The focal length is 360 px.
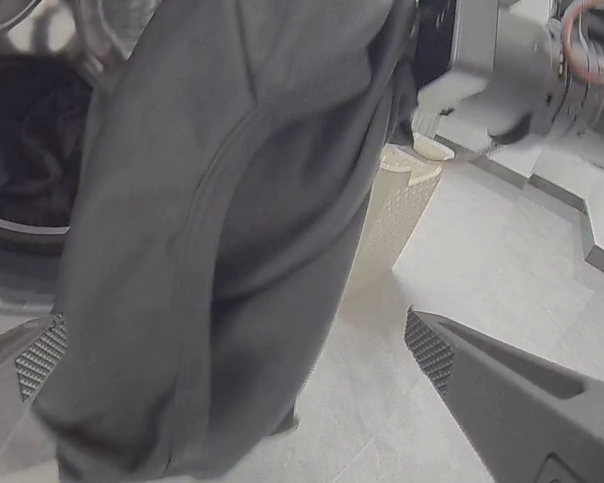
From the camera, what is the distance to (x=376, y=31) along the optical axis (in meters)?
0.116

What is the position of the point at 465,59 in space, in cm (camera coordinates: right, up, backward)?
(5.5, 5.5, -10.4)

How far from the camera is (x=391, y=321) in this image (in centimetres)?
87.6

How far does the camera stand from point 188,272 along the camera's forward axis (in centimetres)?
12.8

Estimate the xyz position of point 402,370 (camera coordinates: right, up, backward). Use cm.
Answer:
(20.7, -26.8, -76.1)

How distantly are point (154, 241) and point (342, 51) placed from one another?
9.5 cm

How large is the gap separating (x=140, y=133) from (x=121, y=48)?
403 mm

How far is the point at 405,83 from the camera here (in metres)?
0.141

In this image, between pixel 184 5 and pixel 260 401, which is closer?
pixel 184 5

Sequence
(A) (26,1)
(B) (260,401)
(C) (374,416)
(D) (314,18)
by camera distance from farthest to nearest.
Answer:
(C) (374,416), (A) (26,1), (B) (260,401), (D) (314,18)

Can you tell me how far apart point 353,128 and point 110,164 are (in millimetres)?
91

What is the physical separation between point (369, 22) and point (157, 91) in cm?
8.2

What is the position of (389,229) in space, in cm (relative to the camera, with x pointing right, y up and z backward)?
(19.0, 2.2, -80.6)

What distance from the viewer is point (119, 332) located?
13.1 cm

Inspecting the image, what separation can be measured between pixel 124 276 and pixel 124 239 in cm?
1.4

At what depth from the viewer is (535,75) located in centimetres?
13.7

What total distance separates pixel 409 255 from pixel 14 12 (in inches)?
44.75

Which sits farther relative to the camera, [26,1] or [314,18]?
[26,1]

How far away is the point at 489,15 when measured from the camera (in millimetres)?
100

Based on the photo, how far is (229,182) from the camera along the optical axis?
12.1cm

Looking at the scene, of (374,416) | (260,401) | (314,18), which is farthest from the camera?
(374,416)

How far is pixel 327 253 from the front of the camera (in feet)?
0.482
